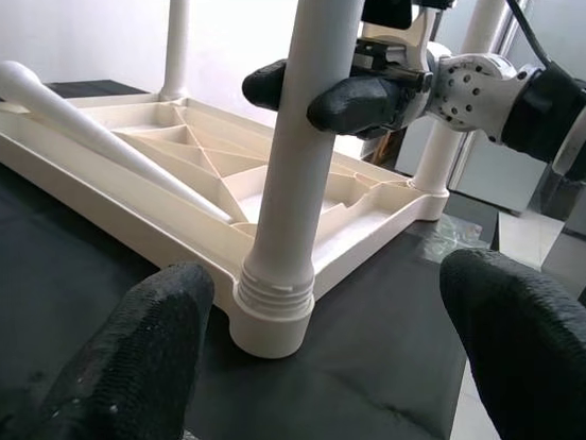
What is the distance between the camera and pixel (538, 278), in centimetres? 7.5 cm
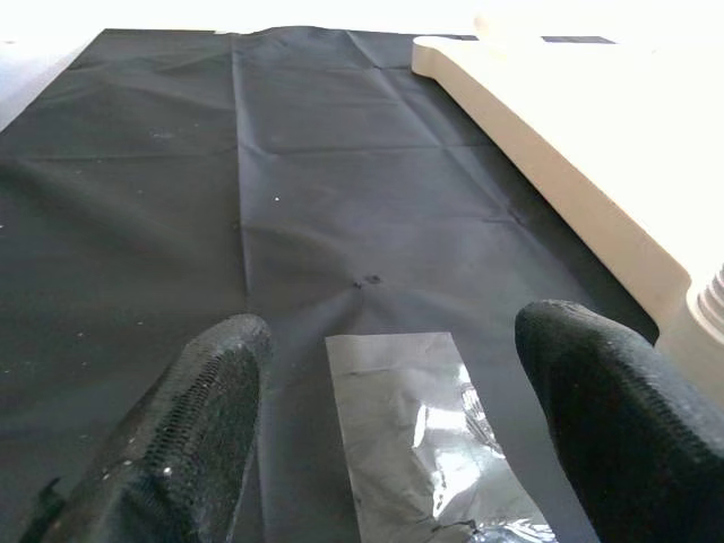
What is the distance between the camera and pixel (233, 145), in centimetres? 40.9 cm
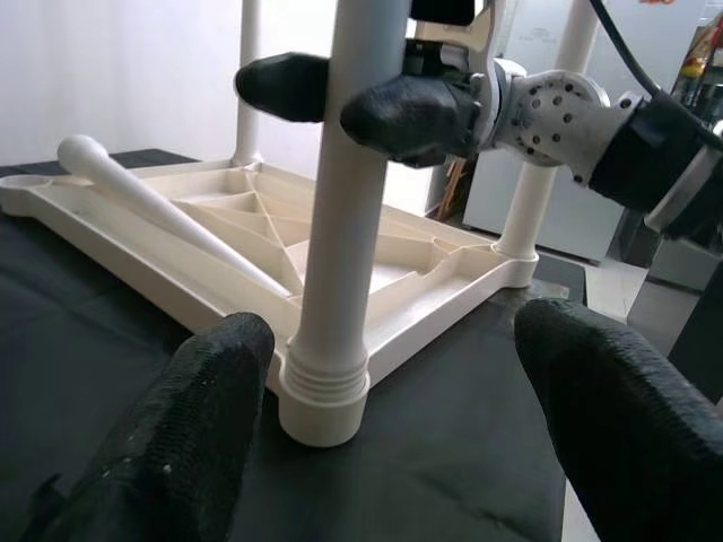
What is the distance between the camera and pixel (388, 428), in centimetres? 28.2 cm
